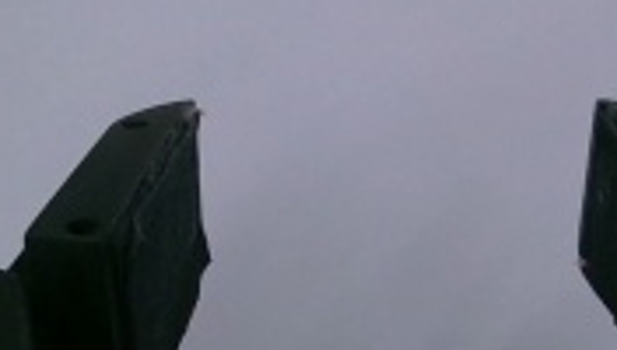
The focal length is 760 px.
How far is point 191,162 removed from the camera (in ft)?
0.34

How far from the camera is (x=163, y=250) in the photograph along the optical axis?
0.295 feet

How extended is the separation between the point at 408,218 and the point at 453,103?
3.8cm

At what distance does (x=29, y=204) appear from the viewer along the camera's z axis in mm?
193

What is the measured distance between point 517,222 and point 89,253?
5.27 inches

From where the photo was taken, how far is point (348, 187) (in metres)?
0.19

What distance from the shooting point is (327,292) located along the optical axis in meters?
0.18

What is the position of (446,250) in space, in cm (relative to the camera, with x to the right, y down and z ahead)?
(3.4, 1.8, 18.4)

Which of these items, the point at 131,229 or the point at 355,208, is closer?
the point at 131,229

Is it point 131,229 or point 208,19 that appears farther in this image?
point 208,19

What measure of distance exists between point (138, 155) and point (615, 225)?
6.2 cm

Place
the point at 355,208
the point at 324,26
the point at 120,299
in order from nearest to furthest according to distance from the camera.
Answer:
the point at 120,299 < the point at 355,208 < the point at 324,26

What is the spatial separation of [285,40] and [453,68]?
0.160 feet

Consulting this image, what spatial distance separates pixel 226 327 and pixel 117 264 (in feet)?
0.33

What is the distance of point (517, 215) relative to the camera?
0.617 feet

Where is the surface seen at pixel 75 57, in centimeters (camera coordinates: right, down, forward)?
(-6.6, -3.3, 21.8)

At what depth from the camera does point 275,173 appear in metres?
0.20

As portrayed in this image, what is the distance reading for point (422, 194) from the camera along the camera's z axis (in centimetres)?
19.2

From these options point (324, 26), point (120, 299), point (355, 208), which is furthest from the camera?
point (324, 26)

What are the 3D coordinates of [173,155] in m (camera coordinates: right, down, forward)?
(-0.017, -0.002, 0.096)

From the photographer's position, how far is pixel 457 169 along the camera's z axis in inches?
7.70

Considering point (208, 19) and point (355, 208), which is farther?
point (208, 19)

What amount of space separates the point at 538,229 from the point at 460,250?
0.02m
